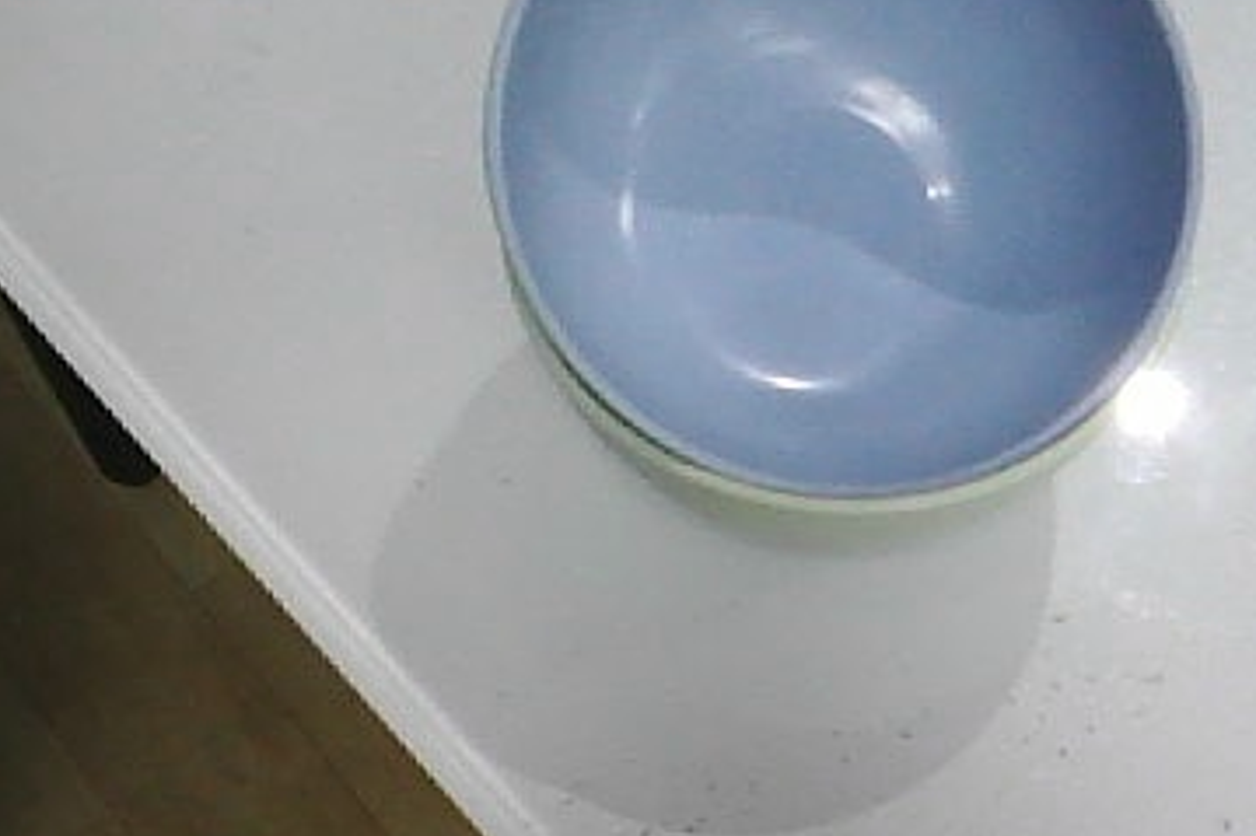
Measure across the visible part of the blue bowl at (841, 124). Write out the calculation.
Actual size ≈ 13.4 cm
Edge pixels: (487, 164), (1190, 133)
Size in pixels = √((1190 − 487)² + (164 − 133)²) = 704 px
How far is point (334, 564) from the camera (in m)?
0.371
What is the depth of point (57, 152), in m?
0.413
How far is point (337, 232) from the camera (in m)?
0.404
